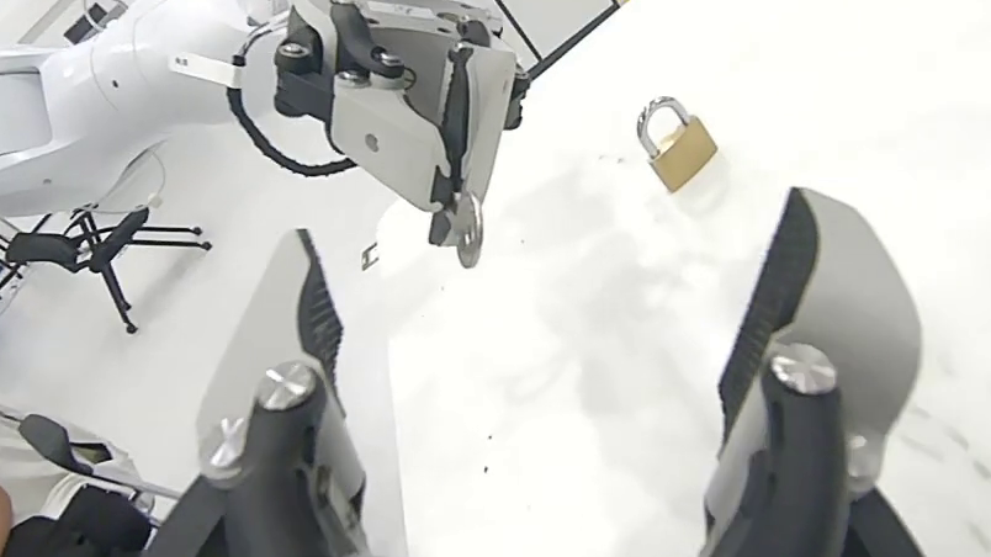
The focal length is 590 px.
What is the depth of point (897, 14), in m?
0.37
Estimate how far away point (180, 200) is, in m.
4.50
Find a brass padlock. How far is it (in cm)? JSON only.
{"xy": [685, 152], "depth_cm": 38.8}
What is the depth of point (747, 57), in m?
0.44
